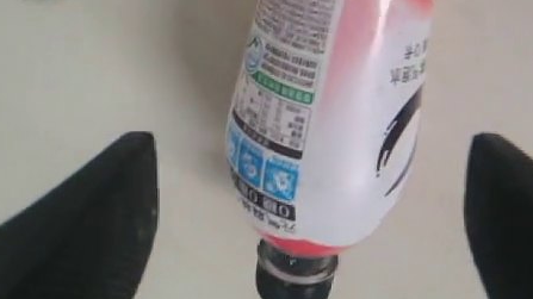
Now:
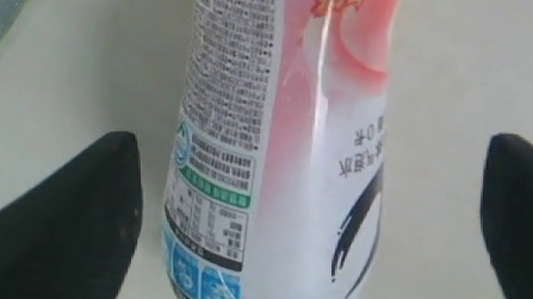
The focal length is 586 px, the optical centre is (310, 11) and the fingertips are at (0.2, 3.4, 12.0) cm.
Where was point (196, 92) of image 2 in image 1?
[271, 7]
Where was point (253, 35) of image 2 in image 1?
out of view
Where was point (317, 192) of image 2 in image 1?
[370, 95]
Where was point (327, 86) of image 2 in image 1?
[386, 3]
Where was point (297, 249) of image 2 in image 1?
[350, 142]
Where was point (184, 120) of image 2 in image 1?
[257, 35]
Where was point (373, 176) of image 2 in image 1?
[416, 90]
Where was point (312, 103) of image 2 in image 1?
[372, 17]
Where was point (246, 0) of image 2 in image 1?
out of view
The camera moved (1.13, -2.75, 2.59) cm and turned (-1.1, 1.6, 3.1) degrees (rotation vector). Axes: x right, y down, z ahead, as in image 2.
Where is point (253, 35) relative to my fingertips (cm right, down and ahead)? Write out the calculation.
Same point in image 1: out of view, so can't triangulate
Depth by eye ≈ 13.7 cm
Right of the camera = (x − centre x) × depth / focal length = (253 − 310) × 13.7 / 586 = -1.3 cm
Down from the camera = (y − centre y) × depth / focal length = (35 − 11) × 13.7 / 586 = 0.6 cm
From the fingertips = (right, down, depth) − fingertips = (-1.3, 0.6, 13.7) − (0.2, 3.4, 12.0) = (-1.5, -2.8, 1.7) cm
Between the fingers? no
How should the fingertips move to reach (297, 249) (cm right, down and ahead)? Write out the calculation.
Same point in image 1: (350, 142)
Lens distortion: small
Corrected for the turn = (350, 142) rotated by (1.1, -1.6, -3.1) degrees = (340, 128)
Shift in y = 128 − 249 = -121 px
Pixels from centre = 128 − 11 = 117 px
Depth = (focal length × move down − pixels from centre × move ahead) / shift = (586 × (-2.75) − 117 × 2.59) / (-121) = (-1611.5 − 303.03) / (-121) = -1914.53 / (-121) = 15.8 cm
Right of the camera = (x − centre x) × depth / focal length = (297 − 310) × 15.8 / 586 = -0.4 cm
Down from the camera = (y − centre y) × depth / focal length = (249 − 11) × 15.8 / 586 = 6.4 cm
From the fingertips = (right, down, depth) − fingertips = (-0.4, 6.4, 15.8) − (0.2, 3.4, 12.0) = (-0.6, 3.0, 3.8) cm
Between the fingers? no
